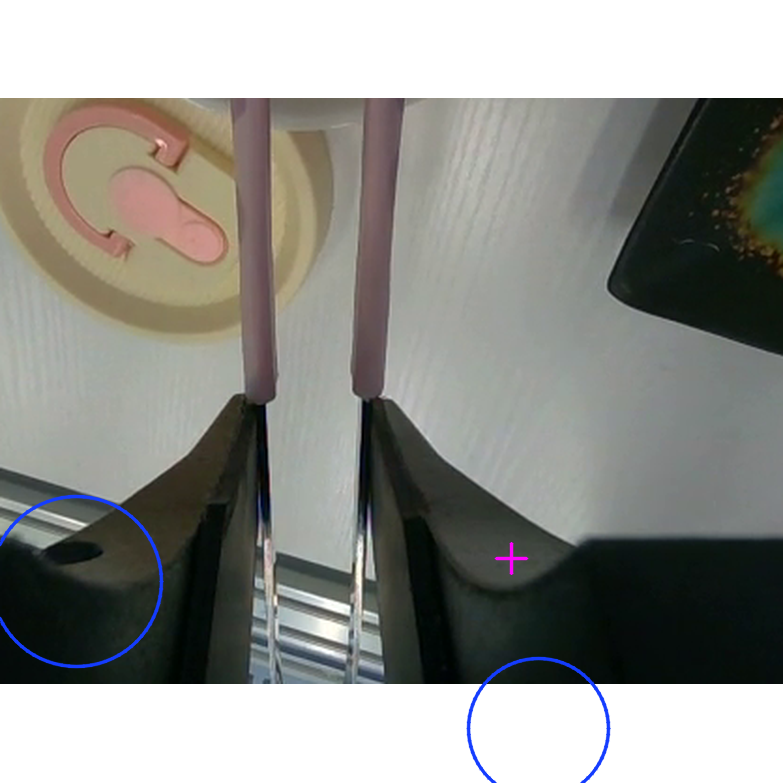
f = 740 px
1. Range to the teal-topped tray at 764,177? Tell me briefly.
Roughly 18.6 centimetres.
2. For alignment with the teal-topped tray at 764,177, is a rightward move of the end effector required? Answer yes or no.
Yes
